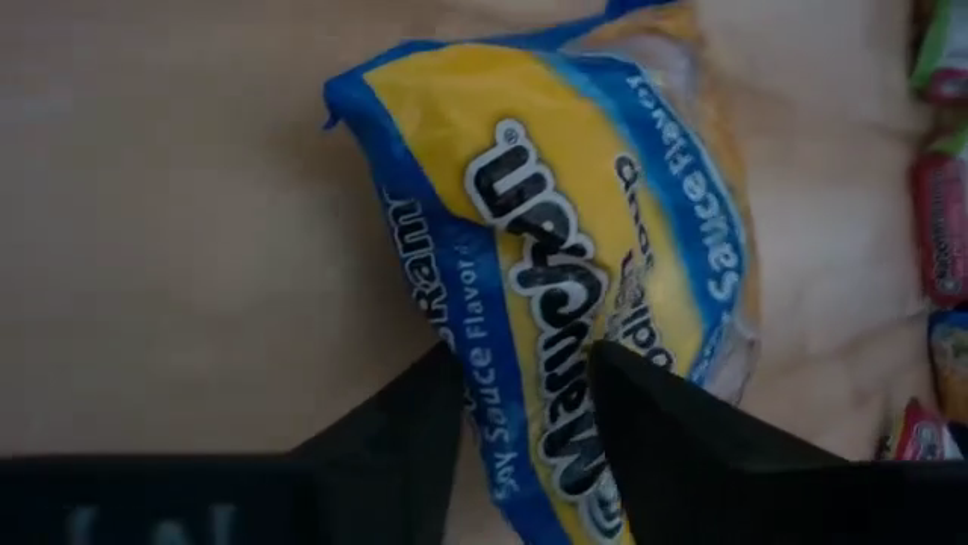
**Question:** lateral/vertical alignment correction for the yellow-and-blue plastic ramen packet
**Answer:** Aiming the tool tip at the yellow-and-blue plastic ramen packet without moving forward requires 0.1 cm right and 4.9 cm up.

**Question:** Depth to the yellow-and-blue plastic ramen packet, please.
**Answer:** From the lens, the yellow-and-blue plastic ramen packet is about 8.9 cm away.

